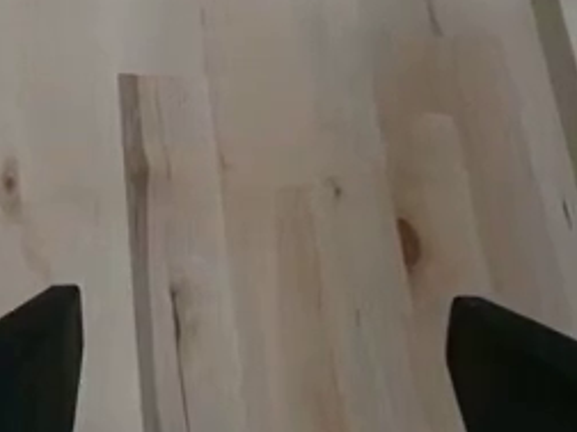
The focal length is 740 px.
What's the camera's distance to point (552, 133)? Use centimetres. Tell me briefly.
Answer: The distance from the camera to point (552, 133) is 42.3 cm.
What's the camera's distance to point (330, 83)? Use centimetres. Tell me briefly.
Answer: The distance from the camera to point (330, 83) is 38.2 cm.
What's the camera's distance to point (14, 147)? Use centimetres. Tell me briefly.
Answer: The distance from the camera to point (14, 147) is 31.3 cm.
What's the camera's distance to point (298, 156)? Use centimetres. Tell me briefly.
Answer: The distance from the camera to point (298, 156) is 36.2 cm.
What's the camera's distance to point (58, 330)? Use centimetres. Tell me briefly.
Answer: The distance from the camera to point (58, 330) is 8.9 cm.
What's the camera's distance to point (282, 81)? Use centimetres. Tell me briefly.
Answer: The distance from the camera to point (282, 81) is 37.3 cm.
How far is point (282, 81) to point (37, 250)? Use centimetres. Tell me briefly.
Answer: A string stretched from point (282, 81) to point (37, 250) would measure 14.8 cm.
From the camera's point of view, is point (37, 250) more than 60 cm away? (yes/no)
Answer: No
